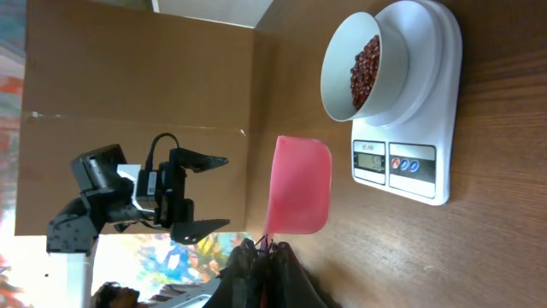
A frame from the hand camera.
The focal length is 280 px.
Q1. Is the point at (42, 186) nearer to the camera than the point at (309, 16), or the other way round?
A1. point at (309, 16)

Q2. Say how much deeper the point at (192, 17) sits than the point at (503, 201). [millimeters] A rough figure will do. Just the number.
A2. 791

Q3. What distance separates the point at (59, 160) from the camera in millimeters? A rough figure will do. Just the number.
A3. 930

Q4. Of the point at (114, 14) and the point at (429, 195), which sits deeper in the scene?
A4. point at (114, 14)

